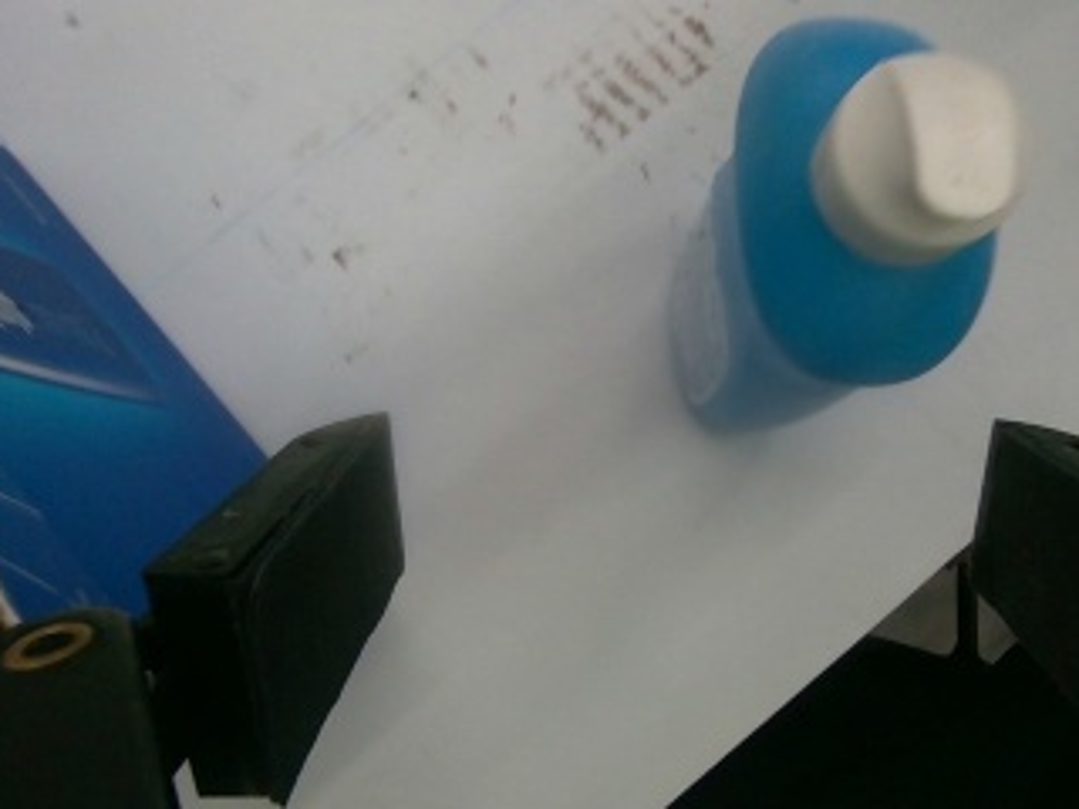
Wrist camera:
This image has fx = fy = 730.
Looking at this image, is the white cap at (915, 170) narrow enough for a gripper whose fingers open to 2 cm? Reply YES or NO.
NO
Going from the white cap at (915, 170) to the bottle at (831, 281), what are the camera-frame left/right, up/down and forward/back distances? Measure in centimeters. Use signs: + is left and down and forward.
(0.5, 1.2, 2.6)
